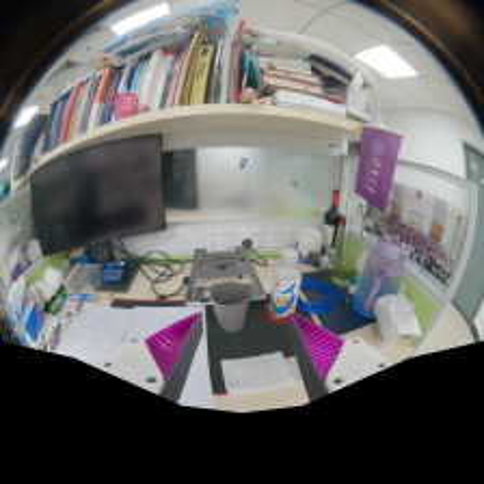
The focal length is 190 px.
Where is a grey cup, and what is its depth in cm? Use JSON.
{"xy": [232, 310], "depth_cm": 35.8}
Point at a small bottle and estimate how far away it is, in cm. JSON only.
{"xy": [284, 292], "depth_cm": 39.8}
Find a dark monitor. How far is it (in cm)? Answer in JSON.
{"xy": [98, 191], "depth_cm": 44.0}
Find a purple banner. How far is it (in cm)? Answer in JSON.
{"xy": [379, 163], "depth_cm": 31.3}
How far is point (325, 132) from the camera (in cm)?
45.6
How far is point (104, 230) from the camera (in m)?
0.495
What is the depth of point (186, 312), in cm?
45.5
